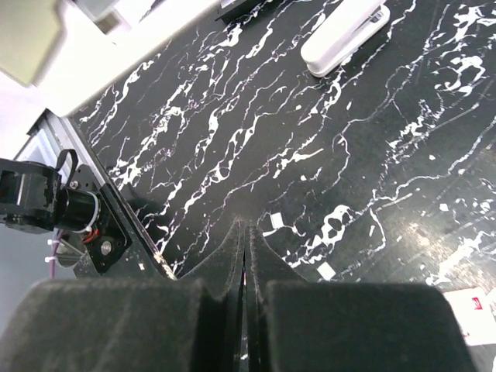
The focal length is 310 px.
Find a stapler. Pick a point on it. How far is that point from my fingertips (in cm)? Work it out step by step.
Where the fingertips would meet: pixel (245, 229), depth ~ 14.9 cm
Stapler: pixel (355, 19), depth ~ 31.8 cm
Forward = object depth - fingertip depth = 31.8 - 14.9 = 16.9 cm
Right of the fingertips ~ 11.4 cm
Down from the fingertips ~ -19.8 cm
Total distance = sqrt(forward**2 + right**2 + down**2) = sqrt(16.9**2 + 11.4**2 + (-19.8)**2) = 28.4 cm
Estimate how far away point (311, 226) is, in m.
0.320
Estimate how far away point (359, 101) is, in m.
0.334
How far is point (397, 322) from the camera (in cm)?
3.1
